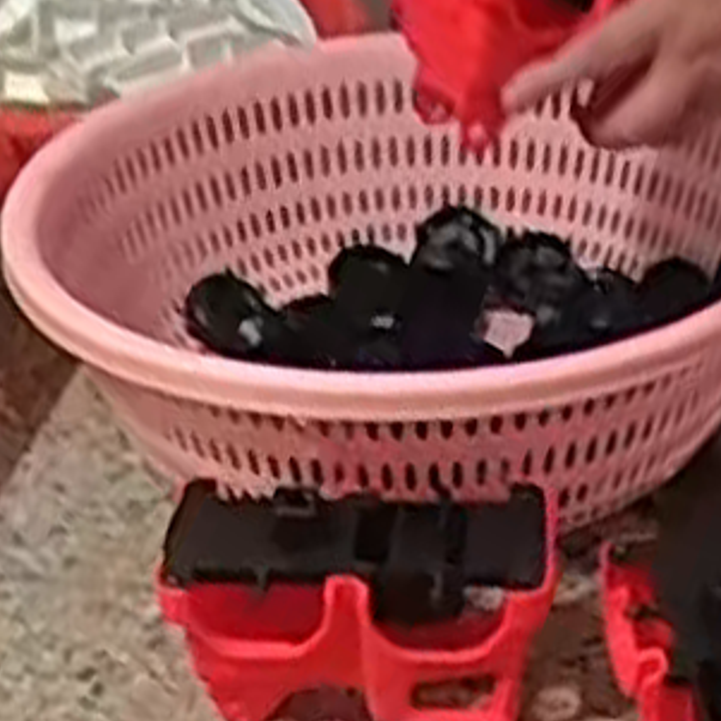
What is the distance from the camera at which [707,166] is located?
0.939 meters

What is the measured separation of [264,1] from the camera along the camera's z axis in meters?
1.194

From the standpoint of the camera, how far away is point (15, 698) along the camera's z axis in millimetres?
751

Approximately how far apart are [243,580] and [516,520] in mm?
125

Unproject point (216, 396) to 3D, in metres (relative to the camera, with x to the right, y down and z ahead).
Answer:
(-0.059, 0.015, 0.716)

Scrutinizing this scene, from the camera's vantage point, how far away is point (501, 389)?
69.5 centimetres

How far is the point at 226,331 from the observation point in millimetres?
949

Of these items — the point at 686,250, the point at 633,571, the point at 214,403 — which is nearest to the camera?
the point at 633,571

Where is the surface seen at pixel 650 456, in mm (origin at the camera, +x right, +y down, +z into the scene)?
(131, 43, 782)

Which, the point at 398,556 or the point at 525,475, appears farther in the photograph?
the point at 525,475

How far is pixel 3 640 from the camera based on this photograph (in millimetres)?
787

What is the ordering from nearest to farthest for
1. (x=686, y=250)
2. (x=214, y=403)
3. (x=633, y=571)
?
1. (x=633, y=571)
2. (x=214, y=403)
3. (x=686, y=250)

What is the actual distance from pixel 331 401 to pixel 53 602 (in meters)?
0.194

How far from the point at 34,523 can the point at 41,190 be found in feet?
0.538

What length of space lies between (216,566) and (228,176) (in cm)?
35.7

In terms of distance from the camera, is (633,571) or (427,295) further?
(427,295)

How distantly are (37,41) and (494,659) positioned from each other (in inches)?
21.81

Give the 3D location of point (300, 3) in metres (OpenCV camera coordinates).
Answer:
(-0.039, -0.234, 1.177)

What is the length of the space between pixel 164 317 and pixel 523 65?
0.325 m

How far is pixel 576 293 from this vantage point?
979mm

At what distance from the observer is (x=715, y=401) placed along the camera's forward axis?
78.6cm

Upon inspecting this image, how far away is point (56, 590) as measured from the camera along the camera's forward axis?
0.816 m
